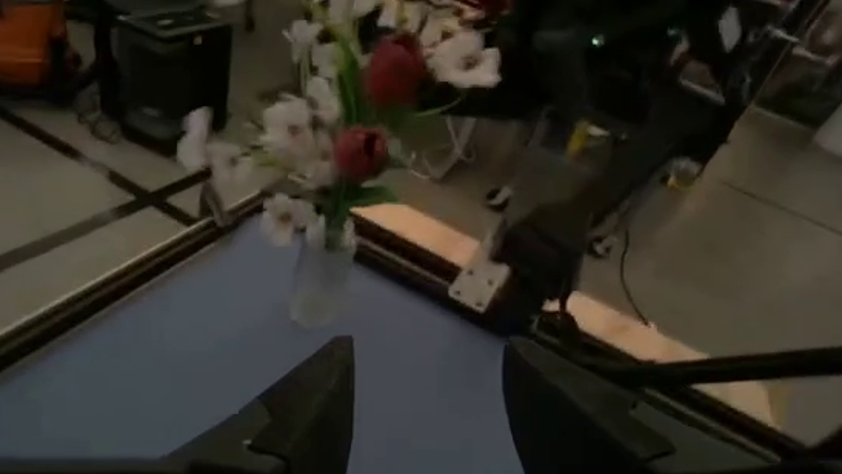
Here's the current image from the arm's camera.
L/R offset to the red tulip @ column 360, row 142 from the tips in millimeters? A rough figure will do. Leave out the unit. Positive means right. -31
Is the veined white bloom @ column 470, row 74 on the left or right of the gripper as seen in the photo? right
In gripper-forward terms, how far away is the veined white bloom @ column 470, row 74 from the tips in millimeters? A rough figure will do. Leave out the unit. 272
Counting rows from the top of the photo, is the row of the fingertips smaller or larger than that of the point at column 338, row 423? smaller
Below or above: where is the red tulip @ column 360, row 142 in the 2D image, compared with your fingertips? above
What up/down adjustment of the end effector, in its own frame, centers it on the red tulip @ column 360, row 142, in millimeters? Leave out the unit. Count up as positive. 25
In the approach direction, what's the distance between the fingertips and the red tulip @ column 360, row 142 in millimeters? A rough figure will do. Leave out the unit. 267
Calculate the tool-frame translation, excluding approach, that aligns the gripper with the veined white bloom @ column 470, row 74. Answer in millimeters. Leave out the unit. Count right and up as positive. [44, 70]
